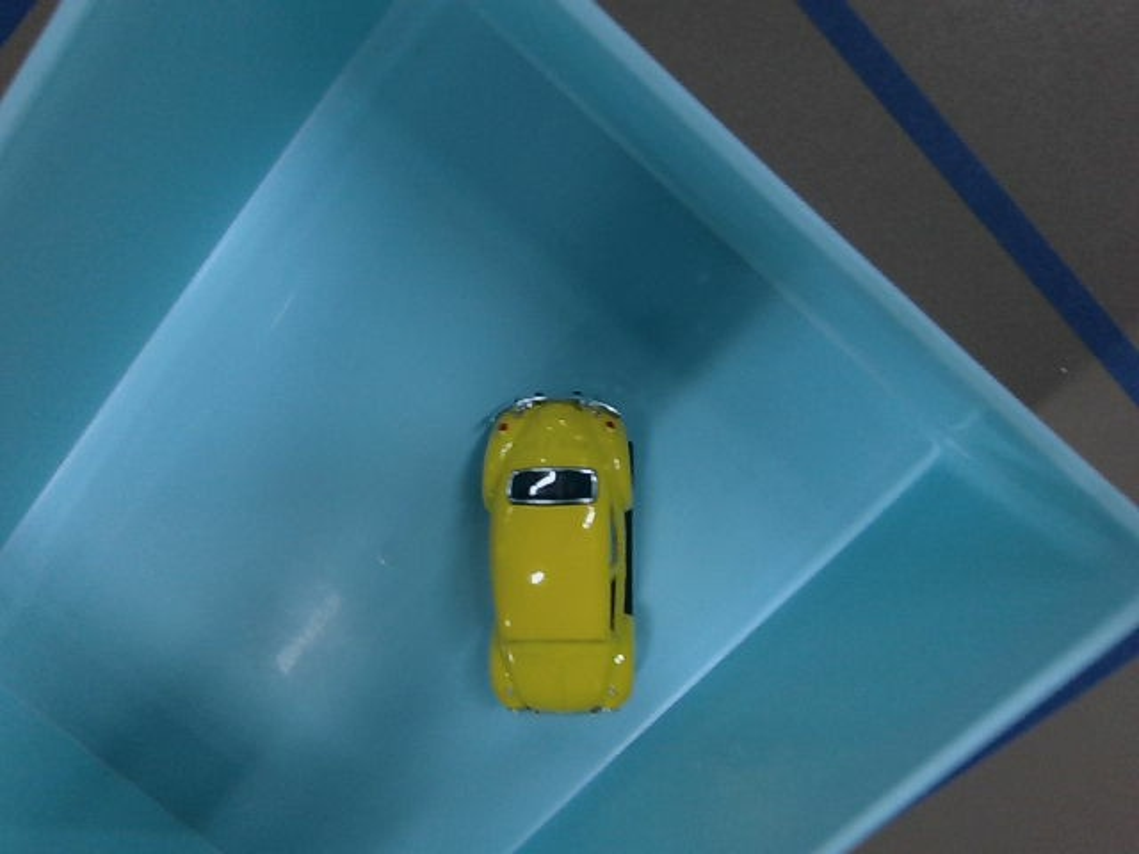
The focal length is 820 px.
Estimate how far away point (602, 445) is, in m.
0.244
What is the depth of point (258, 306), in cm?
27.0
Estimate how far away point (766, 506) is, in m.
0.266
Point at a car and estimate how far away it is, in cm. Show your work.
Pixel: (559, 454)
Endpoints: (557, 399), (560, 712)
Size in the image = sqrt((560 - 557)^2 + (712 - 399)^2) = 313 px
Physical size ≈ 9.7 cm
Depth = focal length * physical size / size in the image = 820 * 9.7 / 313 = 25.4 cm
